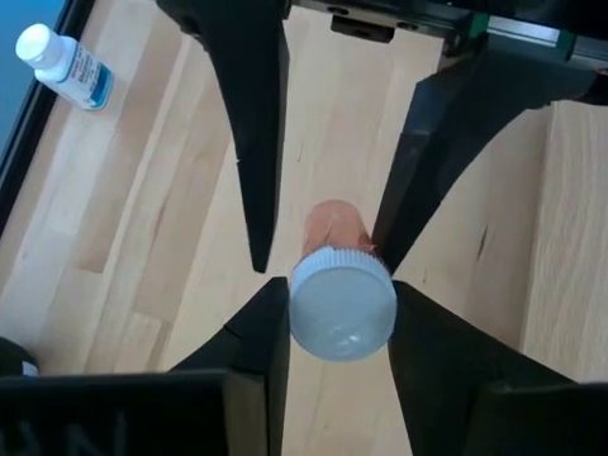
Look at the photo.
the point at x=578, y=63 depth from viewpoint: 9.5 centimeters
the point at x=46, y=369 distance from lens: 38.9 centimeters
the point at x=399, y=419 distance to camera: 29.7 centimeters
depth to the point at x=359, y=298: 9.6 centimeters
